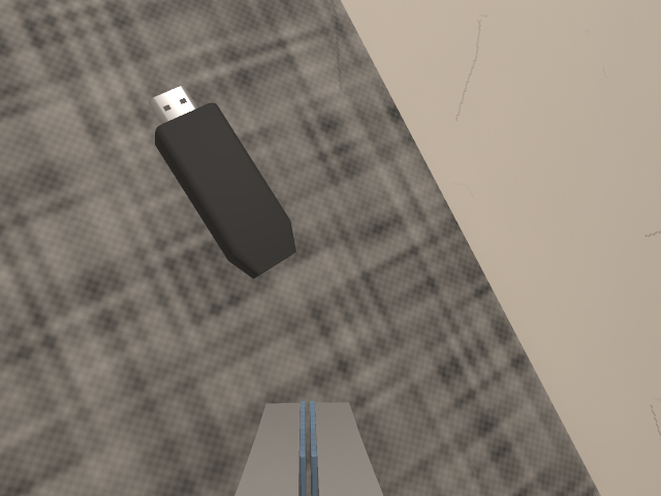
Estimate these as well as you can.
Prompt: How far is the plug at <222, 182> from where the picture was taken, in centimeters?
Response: about 9.4 cm

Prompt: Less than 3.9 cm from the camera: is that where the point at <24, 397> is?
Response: no

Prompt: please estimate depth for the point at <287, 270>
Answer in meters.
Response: about 0.103 m

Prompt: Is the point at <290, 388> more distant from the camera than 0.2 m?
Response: no

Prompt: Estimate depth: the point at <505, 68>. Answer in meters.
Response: about 0.141 m

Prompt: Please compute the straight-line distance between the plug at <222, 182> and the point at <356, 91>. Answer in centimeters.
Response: about 4.6 cm

